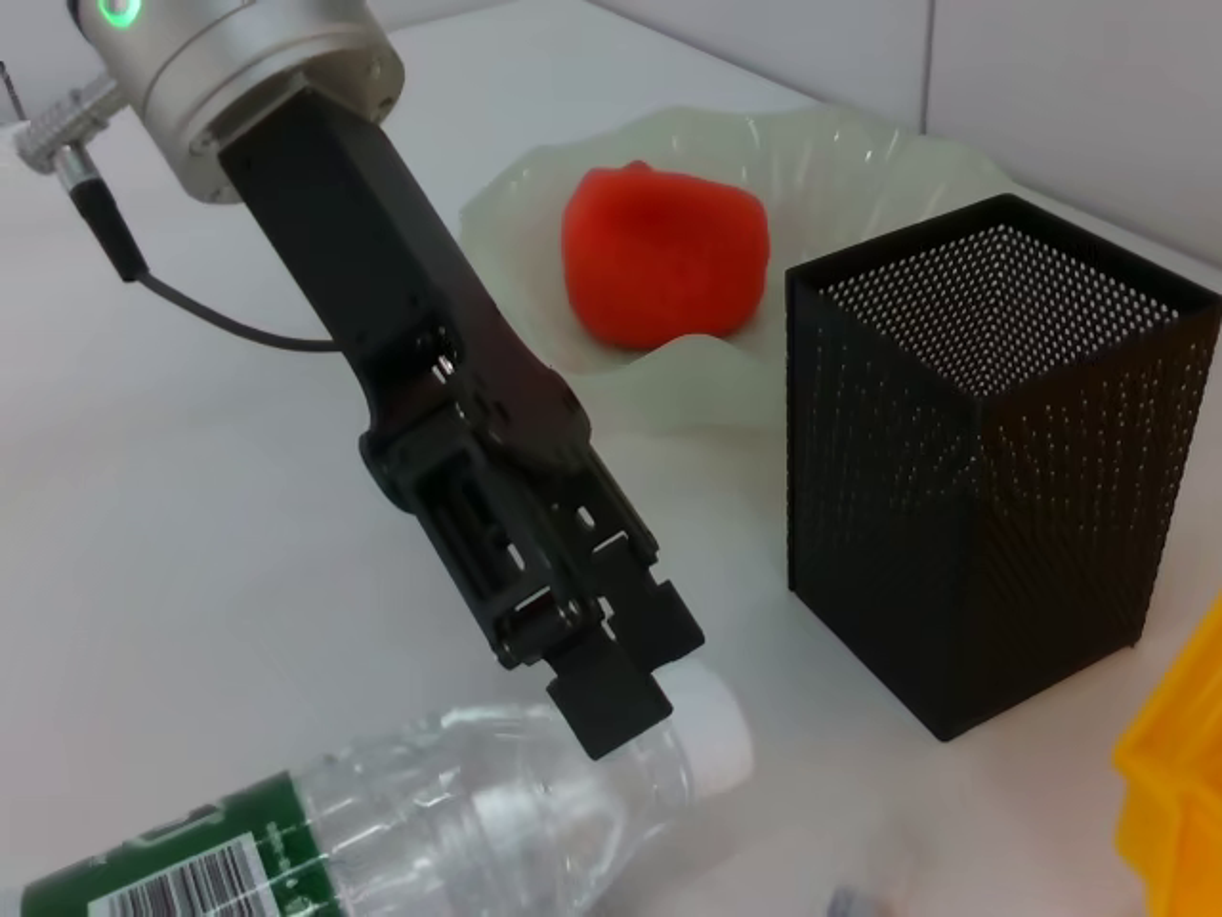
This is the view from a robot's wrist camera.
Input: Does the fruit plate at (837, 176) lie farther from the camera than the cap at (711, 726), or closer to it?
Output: farther
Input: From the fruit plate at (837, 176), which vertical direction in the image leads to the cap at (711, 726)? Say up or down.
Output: down
